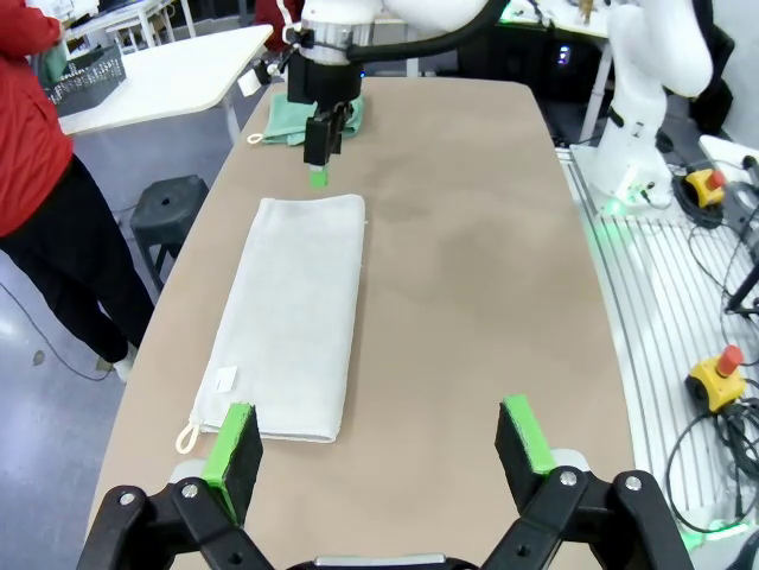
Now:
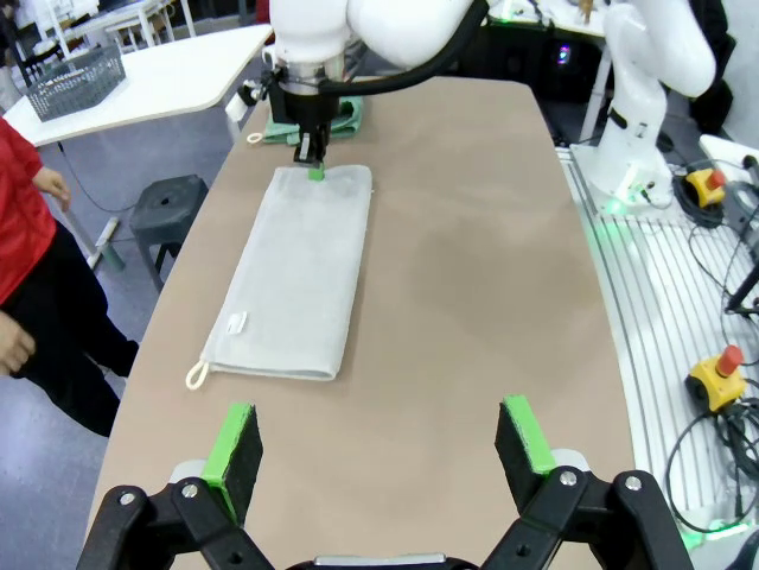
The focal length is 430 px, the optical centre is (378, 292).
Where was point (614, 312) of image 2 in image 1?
[615, 313]
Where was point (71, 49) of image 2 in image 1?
[72, 49]
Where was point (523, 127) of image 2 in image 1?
[523, 128]
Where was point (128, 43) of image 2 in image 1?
[129, 43]
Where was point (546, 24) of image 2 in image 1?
[546, 24]
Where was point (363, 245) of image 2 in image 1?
[364, 245]
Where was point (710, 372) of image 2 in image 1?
[710, 372]
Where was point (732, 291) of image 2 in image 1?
[732, 291]
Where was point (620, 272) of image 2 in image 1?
[620, 273]
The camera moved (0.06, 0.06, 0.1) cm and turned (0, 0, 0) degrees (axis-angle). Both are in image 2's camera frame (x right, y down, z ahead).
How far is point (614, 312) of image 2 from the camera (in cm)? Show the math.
Same point in image 1: (615, 313)
Lens distortion: too large to triangulate
Depth by eye ≈ 66.2 cm
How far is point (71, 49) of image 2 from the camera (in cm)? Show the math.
Same point in image 1: (72, 49)
Lens distortion: too large to triangulate
Depth by eye ≈ 292.2 cm
